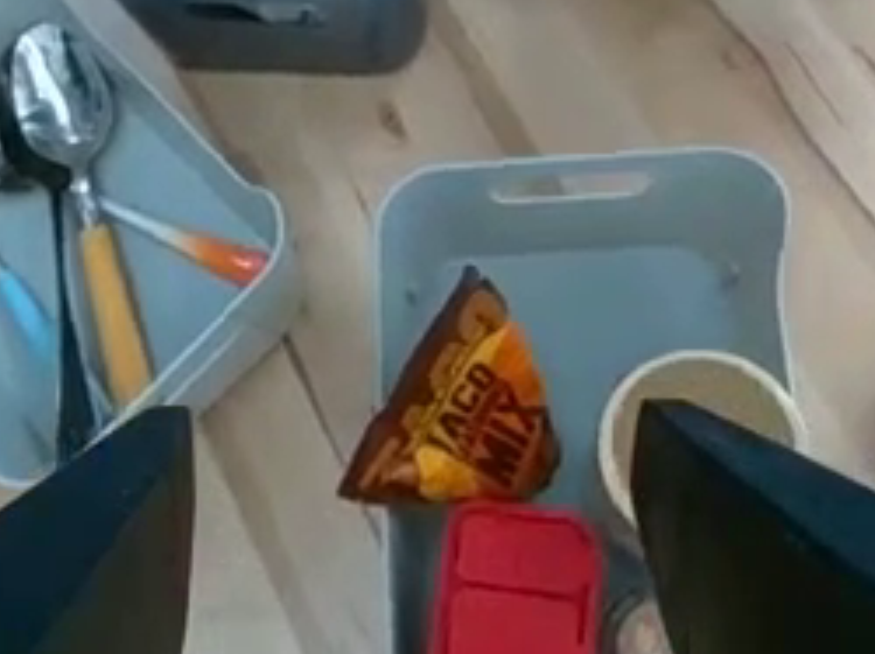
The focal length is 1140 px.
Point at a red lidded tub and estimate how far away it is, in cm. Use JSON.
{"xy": [509, 620], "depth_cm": 34.2}
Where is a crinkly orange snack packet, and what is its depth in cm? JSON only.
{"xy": [449, 407], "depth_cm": 37.2}
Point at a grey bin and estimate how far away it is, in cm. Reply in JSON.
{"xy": [565, 225], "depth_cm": 43.7}
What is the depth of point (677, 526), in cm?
9.7
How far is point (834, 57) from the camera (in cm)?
47.2
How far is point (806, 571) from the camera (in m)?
0.076
